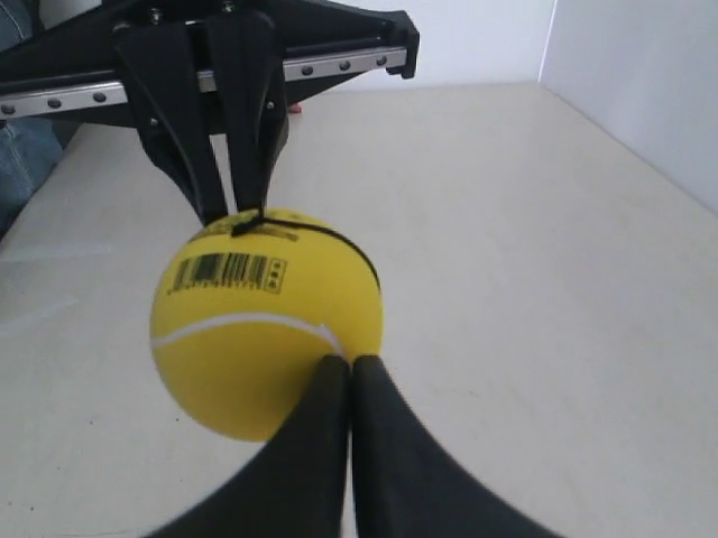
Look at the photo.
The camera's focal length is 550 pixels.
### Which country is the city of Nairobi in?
Kenya.

### Measured from the camera, is pixel (x=415, y=370) farther than pixel (x=388, y=444)? Answer yes or no.
yes

### What distance is pixel (x=405, y=38) from the camera at (meters)? Digits only.
0.20

### For this image, is pixel (x=565, y=89) less than 1 m away from the camera? Answer yes or no.
yes

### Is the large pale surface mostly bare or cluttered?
Mostly bare.

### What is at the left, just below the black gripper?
It is a yellow ball with a white curved line and black markings.

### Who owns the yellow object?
Can't tell from the photo.

### depth of the ball at (x=252, y=337)
Report lengths in meters. Digits only.
0.11

